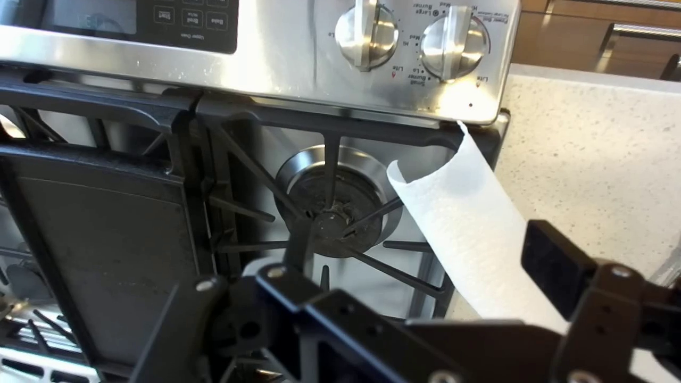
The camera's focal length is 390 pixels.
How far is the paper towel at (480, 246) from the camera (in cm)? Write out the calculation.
Actual size ≈ 8.1 cm
Opposite edges: (444, 269), (524, 219)
Size in pixels = √((524 - 444)² + (269 - 219)²) = 94 px
Distance from the camera = focal length · actual size / size in pixels = 390 · 8.1 / 94 = 33.6 cm
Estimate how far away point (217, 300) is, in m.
0.101
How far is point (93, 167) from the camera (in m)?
0.384
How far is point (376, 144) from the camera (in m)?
0.417
